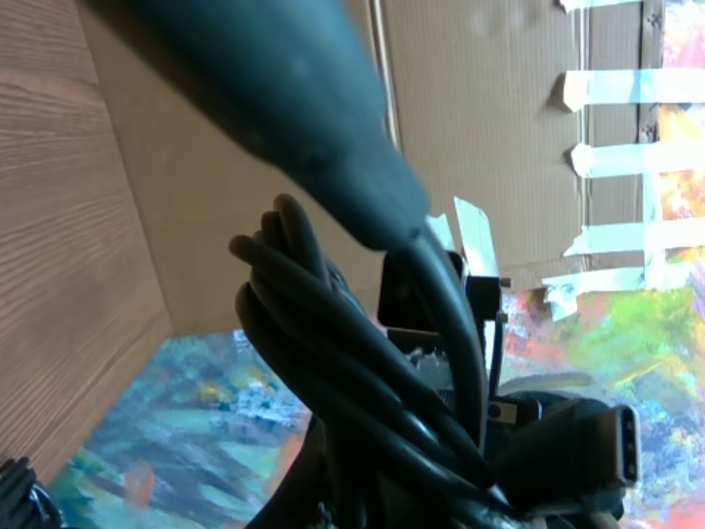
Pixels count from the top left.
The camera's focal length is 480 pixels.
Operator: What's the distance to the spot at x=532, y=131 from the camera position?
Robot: 75.6 cm
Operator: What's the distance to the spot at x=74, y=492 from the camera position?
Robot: 101.9 cm
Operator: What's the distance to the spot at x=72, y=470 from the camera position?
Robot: 100.2 cm
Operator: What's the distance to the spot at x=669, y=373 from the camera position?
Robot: 89.9 cm
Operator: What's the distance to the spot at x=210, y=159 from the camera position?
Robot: 77.5 cm
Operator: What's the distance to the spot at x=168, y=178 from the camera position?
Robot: 78.7 cm
